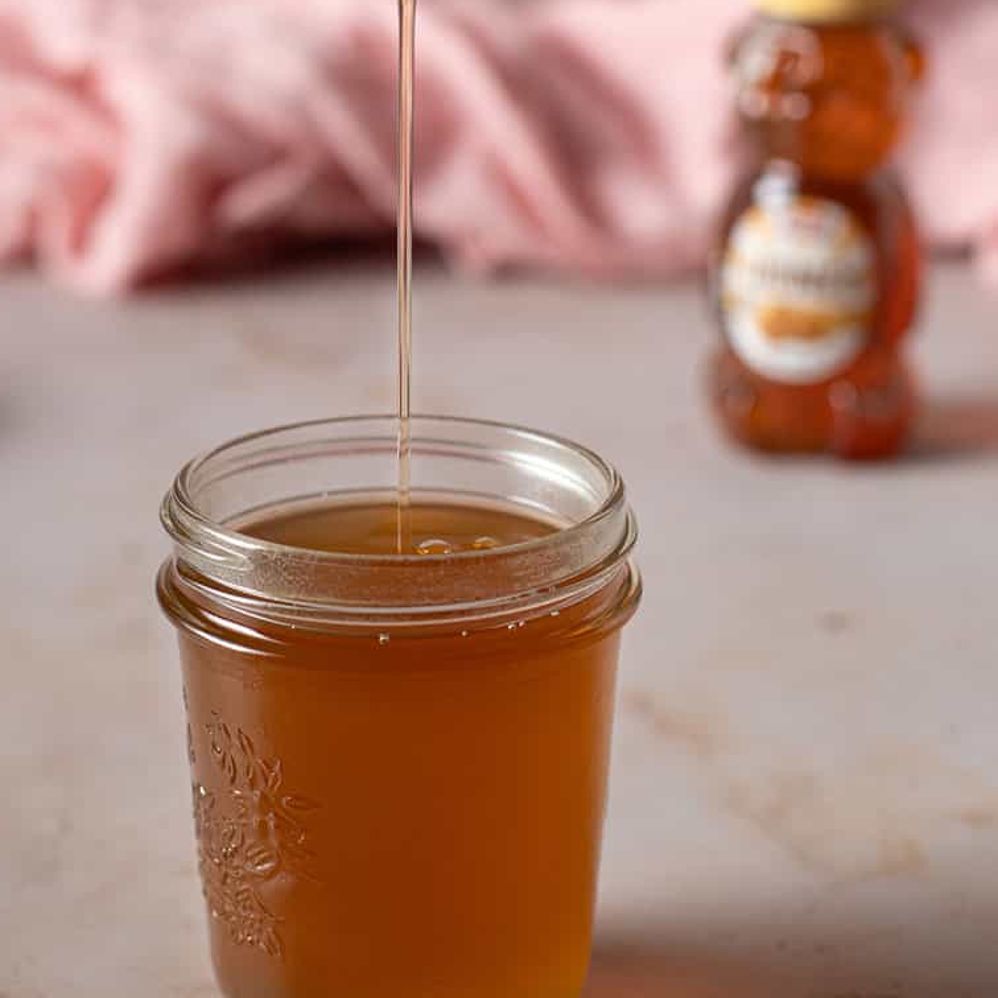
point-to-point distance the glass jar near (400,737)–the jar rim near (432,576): 25 millimetres
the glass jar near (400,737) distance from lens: 509 millimetres
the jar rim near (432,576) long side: 74 millimetres
